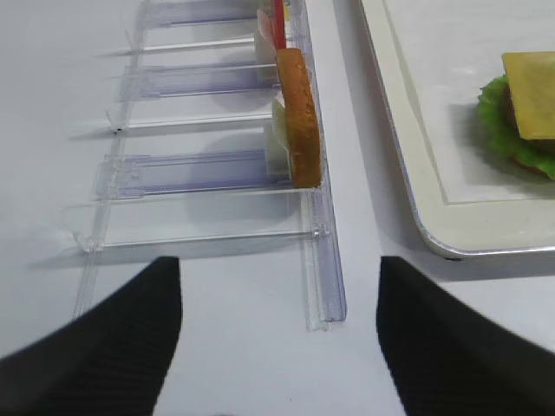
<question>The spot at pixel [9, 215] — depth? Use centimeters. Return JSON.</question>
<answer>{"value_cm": 33.7}</answer>
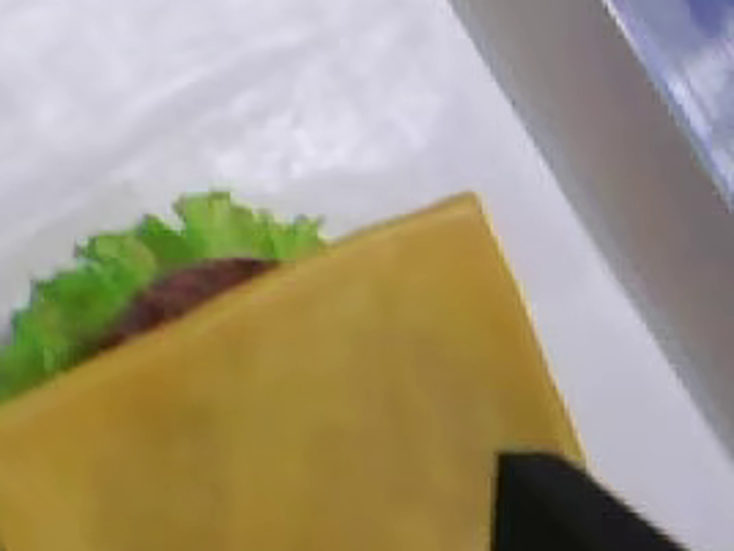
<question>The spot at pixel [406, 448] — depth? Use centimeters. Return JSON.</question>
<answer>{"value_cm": 20.3}</answer>
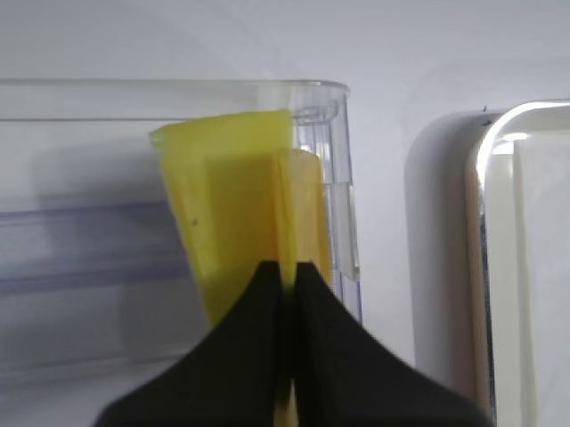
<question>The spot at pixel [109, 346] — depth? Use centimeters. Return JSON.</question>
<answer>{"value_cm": 19.1}</answer>
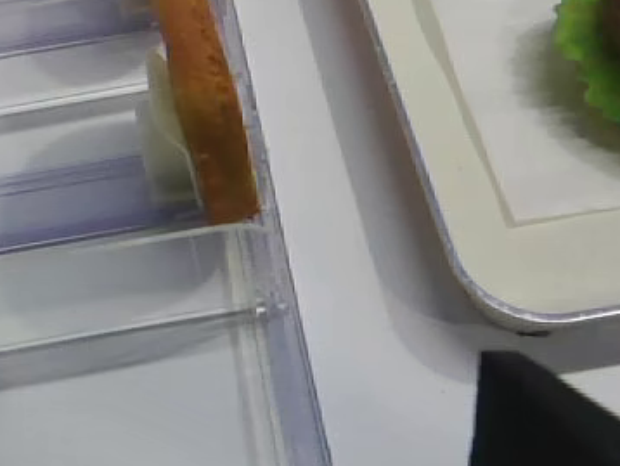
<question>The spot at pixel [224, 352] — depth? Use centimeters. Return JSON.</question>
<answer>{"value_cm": 30.3}</answer>
